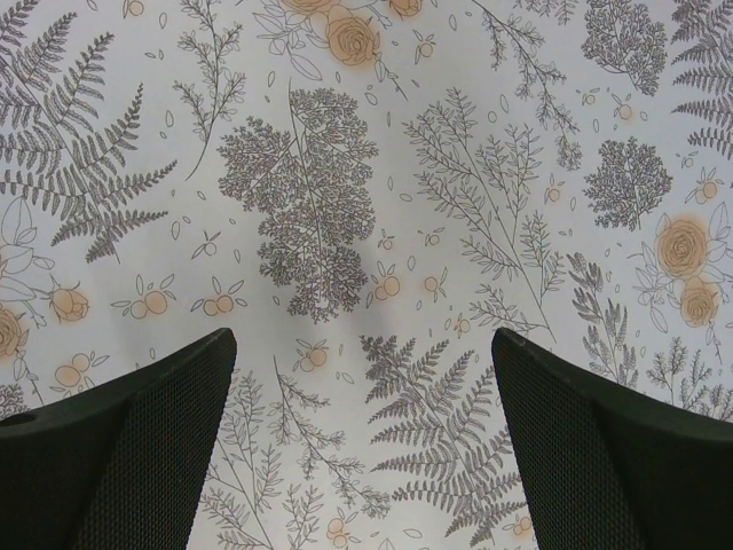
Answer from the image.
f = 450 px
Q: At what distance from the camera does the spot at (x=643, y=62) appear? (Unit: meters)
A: 0.284 meters
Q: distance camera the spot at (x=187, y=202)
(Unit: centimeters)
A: 24.5 centimeters
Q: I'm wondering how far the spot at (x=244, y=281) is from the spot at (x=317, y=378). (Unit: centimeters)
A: 7.0 centimeters
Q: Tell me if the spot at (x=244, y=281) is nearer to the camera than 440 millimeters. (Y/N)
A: Y
